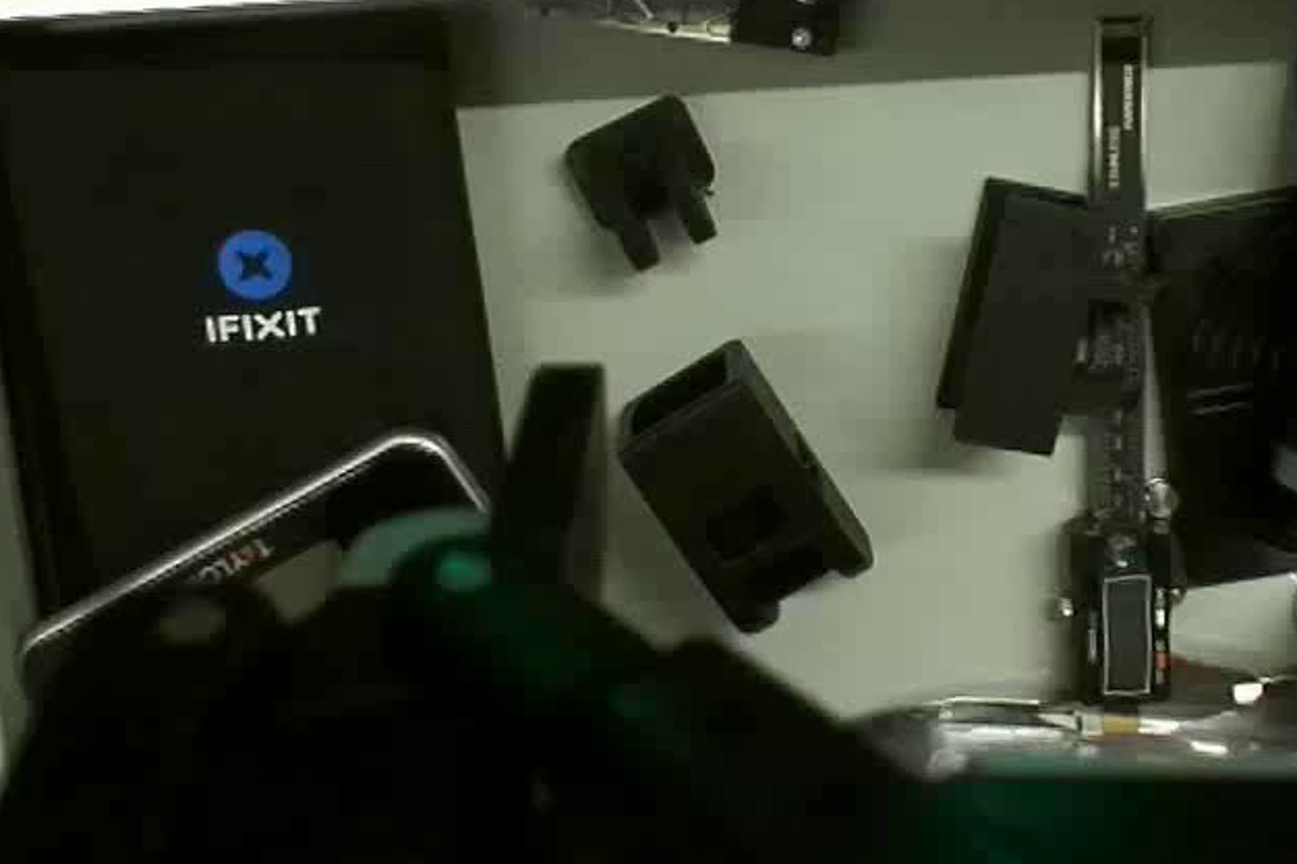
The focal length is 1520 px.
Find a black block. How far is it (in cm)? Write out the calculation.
Pixel: (728, 475)
Edges: (668, 382), (801, 587)
Apparent size = √((801 − 668)² + (587 − 382)²) = 244 px
Physical size ≈ 7.4 cm
Distance = focal length × physical size / apparent size = 1520 × 7.4 / 244 = 46.1 cm
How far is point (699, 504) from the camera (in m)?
0.452
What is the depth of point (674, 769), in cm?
8.6
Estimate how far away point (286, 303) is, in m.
0.448
